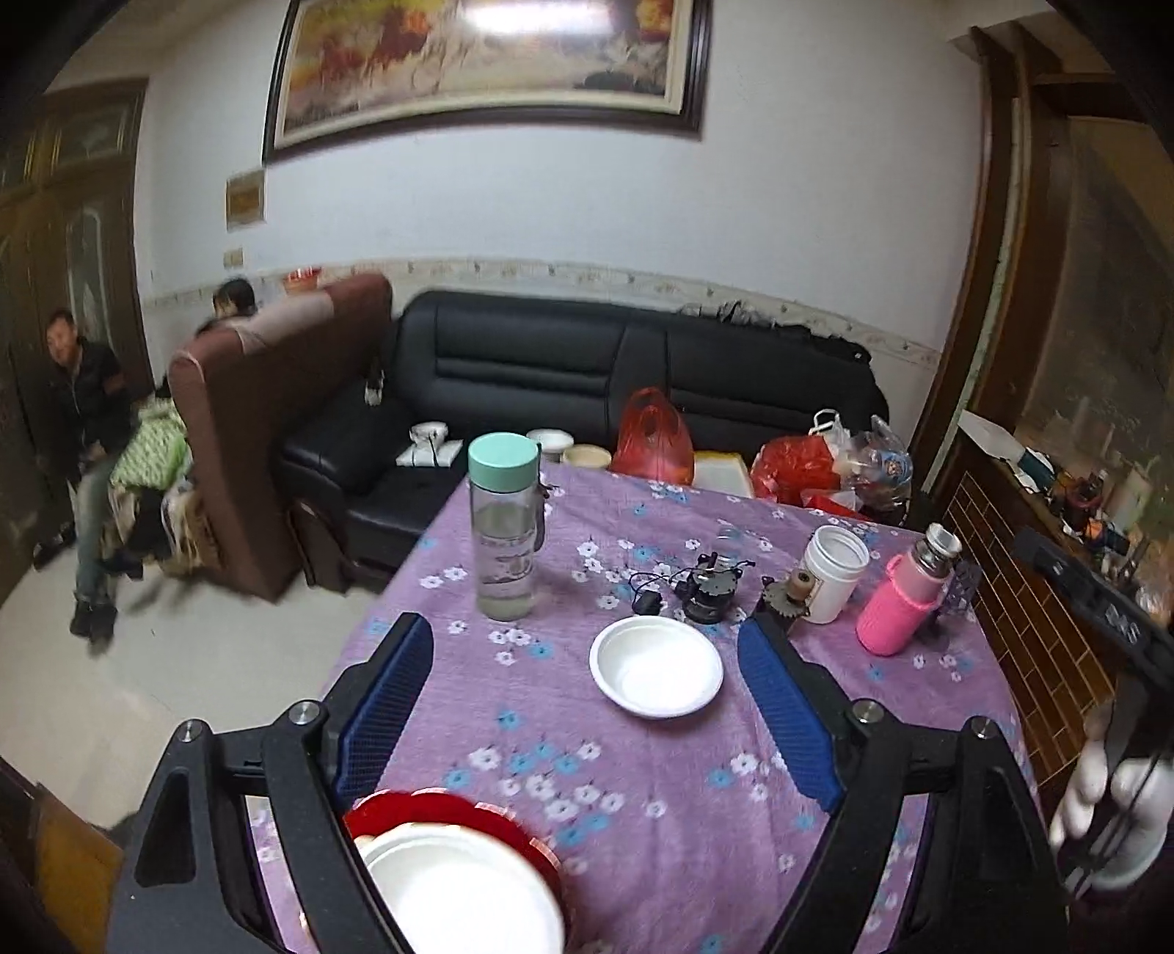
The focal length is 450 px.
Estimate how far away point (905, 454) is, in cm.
113.6
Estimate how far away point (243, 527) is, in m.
1.07
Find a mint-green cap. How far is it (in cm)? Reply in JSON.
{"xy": [502, 464], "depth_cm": 39.0}
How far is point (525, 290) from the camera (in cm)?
159.8
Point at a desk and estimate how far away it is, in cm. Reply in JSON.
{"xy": [661, 793], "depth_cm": 34.4}
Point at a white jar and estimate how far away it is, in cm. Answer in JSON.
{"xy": [833, 573], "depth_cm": 48.4}
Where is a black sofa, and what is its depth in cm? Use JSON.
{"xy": [624, 368], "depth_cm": 144.9}
